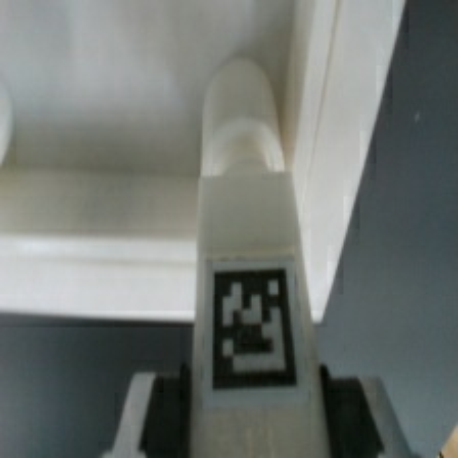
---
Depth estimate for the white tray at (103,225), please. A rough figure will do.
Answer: 144 millimeters or so.
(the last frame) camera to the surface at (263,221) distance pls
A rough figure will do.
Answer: 87 millimeters from the camera.
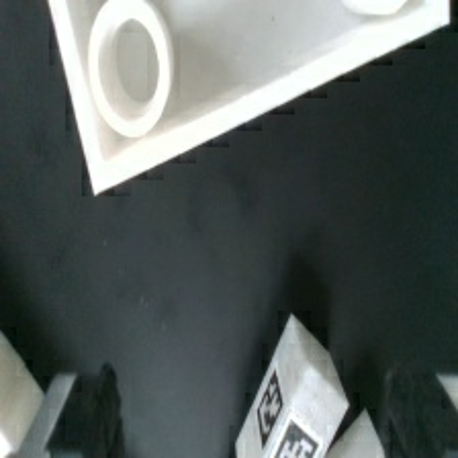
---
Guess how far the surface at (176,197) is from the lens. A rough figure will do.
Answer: Close to 178 millimeters.
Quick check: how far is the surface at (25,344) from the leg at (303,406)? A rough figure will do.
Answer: The distance is about 158 millimeters.
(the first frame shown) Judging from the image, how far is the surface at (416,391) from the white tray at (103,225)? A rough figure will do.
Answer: Estimated: 243 millimeters.
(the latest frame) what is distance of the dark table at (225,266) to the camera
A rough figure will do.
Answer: It's about 189 millimeters away.
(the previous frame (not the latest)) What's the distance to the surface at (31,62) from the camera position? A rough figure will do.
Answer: It's 138 millimeters away.
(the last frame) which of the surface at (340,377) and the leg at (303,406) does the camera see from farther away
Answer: The surface at (340,377) sits farther back.
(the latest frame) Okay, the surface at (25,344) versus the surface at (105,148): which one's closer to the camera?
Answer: That would be the surface at (105,148).
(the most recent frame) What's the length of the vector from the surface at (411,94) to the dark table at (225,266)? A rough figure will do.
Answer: I get 118 millimeters.
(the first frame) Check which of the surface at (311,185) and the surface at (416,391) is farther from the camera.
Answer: Probably the surface at (416,391).
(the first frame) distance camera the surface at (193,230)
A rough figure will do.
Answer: That's 146 millimeters.
